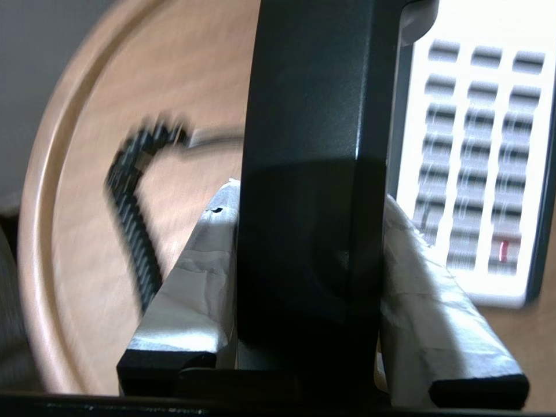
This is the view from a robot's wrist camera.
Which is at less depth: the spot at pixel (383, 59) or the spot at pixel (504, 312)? The spot at pixel (383, 59)
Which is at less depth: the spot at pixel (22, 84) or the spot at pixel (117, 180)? The spot at pixel (117, 180)
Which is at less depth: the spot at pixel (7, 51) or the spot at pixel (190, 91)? The spot at pixel (190, 91)
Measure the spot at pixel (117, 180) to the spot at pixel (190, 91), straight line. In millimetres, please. Roughly 71 mm
